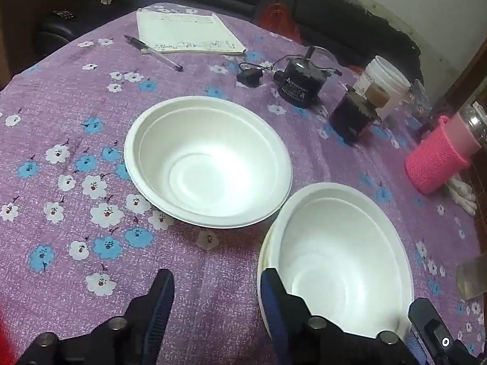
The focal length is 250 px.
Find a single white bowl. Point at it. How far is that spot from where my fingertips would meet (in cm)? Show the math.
Where the fingertips would meet: at (216, 275), depth ≈ 13.1 cm
Single white bowl: at (209, 163), depth ≈ 23.2 cm
Forward = object depth - fingertip depth = 23.2 - 13.1 = 10.1 cm
Right of the fingertips ≈ -0.7 cm
Down from the fingertips ≈ -7.8 cm
Total distance = sqrt(forward^2 + right^2 + down^2) = sqrt(10.1^2 + (-0.7)^2 + (-7.8)^2) = 12.8 cm
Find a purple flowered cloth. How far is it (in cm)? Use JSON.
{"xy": [46, 171], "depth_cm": 19.0}
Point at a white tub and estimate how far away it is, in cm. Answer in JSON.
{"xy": [386, 84], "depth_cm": 29.8}
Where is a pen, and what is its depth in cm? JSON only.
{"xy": [154, 53], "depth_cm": 30.5}
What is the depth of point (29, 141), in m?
0.198
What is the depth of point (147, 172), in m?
0.189
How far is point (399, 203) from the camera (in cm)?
28.3
